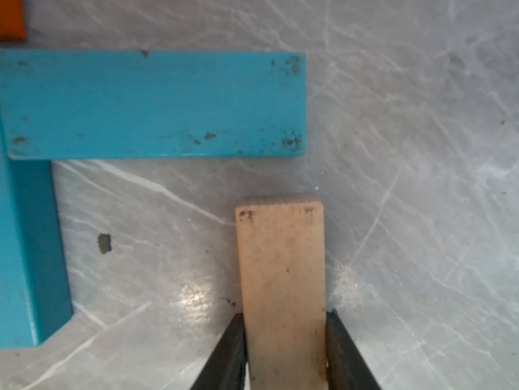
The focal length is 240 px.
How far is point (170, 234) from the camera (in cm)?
9.3
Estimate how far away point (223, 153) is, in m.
0.075
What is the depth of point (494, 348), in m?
0.110
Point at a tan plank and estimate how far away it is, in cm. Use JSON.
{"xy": [280, 225], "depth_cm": 8.0}
